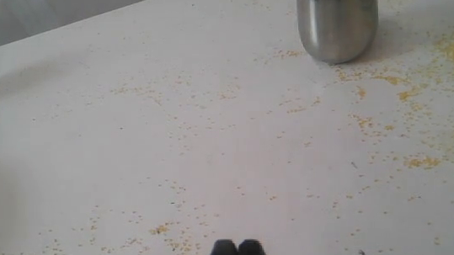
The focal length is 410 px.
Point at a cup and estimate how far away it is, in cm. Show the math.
Location: (338, 6)
Edge pixels: (298, 20), (377, 20)
Span in the image = 377 - 298 = 79 px
Actual span ~ 7.1 cm
Distance = focal length * actual span / span in the image = 410 * 7.1 / 79 = 36.8 cm
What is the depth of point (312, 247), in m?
0.27
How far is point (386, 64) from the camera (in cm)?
38.7
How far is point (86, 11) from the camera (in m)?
0.76
